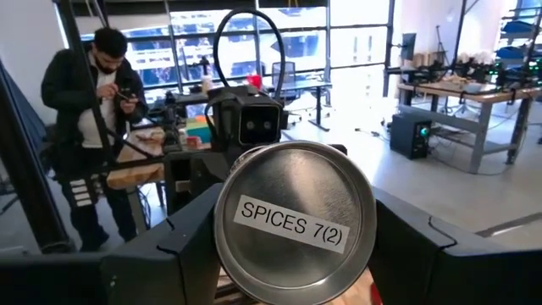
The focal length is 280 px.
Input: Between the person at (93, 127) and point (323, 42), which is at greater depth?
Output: Point (323, 42)
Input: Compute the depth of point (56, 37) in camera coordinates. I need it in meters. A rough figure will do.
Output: 3.11 m
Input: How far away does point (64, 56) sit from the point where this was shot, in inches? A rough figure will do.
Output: 61 in
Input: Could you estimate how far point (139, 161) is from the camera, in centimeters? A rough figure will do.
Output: 168 cm
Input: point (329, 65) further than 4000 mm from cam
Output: Yes
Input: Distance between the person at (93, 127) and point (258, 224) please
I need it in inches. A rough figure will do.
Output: 72 in
